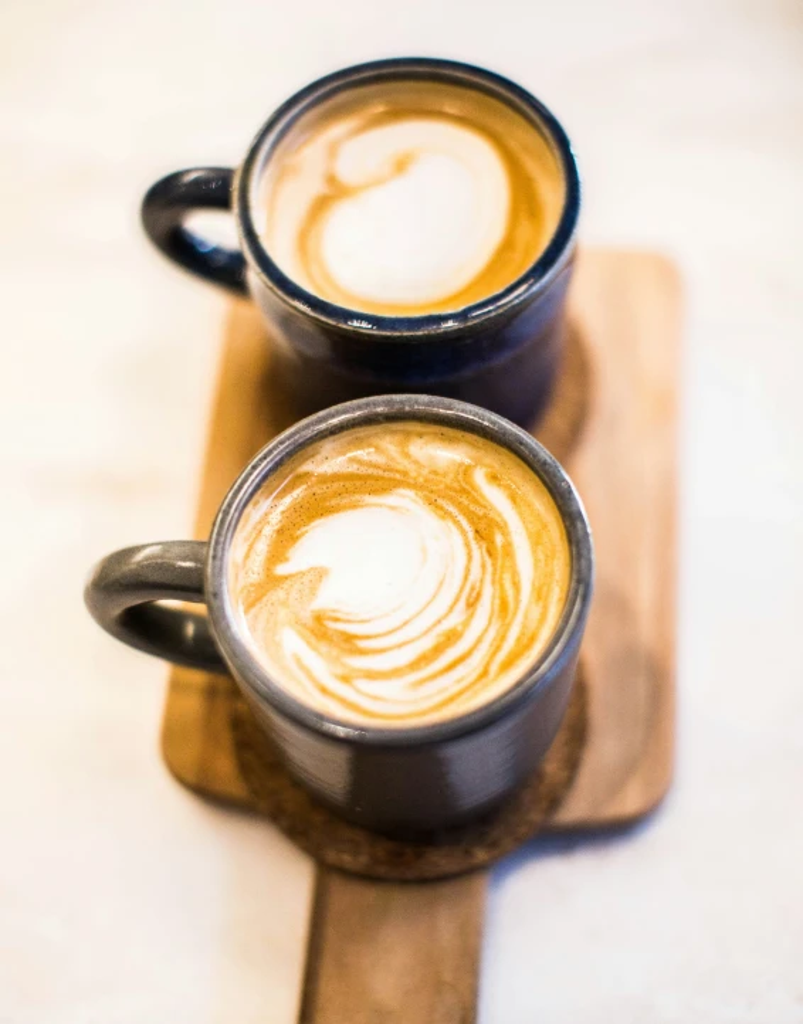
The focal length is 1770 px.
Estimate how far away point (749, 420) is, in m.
0.53
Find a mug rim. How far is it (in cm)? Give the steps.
Pixel: (388, 414)
Opposite edges: (206, 599), (589, 533)
Span in the image = √((589 - 206)² + (599 - 533)²) = 389 px
Physical span ≈ 8.8 cm
Depth = focal length · physical span / span in the image = 1770 · 8.8 / 389 = 40.0 cm
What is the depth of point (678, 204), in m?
0.57
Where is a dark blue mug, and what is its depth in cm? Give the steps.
Pixel: (372, 343)
Opposite edges: (146, 195), (559, 339)
Span in the image = √((559 - 146)² + (339 - 195)²) = 437 px
Physical span ≈ 11.2 cm
Depth = focal length · physical span / span in the image = 1770 · 11.2 / 437 = 45.4 cm
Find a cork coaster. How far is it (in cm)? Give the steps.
Pixel: (403, 851)
Opposite edges: (256, 809), (556, 806)
Span in the image = √((556 - 256)² + (809 - 806)²) = 300 px
Physical span ≈ 7.6 cm
Depth = focal length · physical span / span in the image = 1770 · 7.6 / 300 = 44.8 cm
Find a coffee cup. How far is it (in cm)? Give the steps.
Pixel: (380, 604)
Opposite edges: (108, 558), (580, 638)
Span in the image = √((580 - 108)² + (638 - 558)²) = 479 px
Physical span ≈ 11.1 cm
Depth = focal length · physical span / span in the image = 1770 · 11.1 / 479 = 41.0 cm
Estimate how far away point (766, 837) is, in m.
0.47
